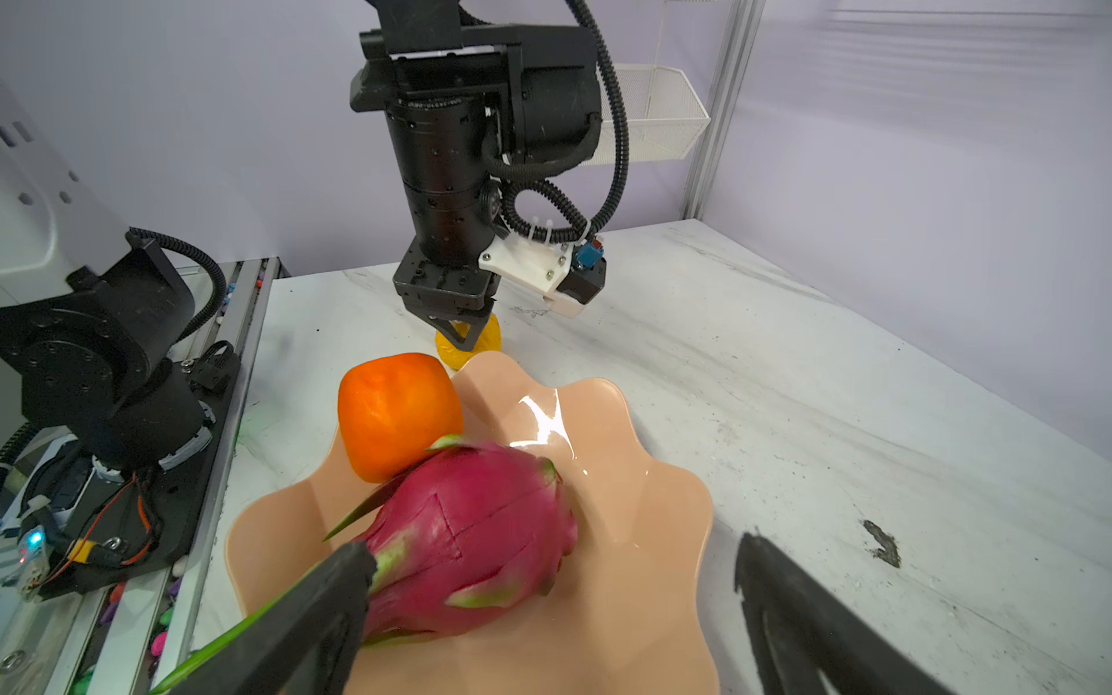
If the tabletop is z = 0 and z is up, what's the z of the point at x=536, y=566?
8.1 centimetres

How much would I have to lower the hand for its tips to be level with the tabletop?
17.3 centimetres

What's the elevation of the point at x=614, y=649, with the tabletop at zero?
2.5 centimetres

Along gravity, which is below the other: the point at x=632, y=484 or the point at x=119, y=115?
the point at x=632, y=484

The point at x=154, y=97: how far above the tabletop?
18.5 centimetres

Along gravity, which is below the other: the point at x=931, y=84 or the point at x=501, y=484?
the point at x=501, y=484

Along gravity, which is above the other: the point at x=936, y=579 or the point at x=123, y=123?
the point at x=123, y=123

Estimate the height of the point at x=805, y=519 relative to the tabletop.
0.0 centimetres

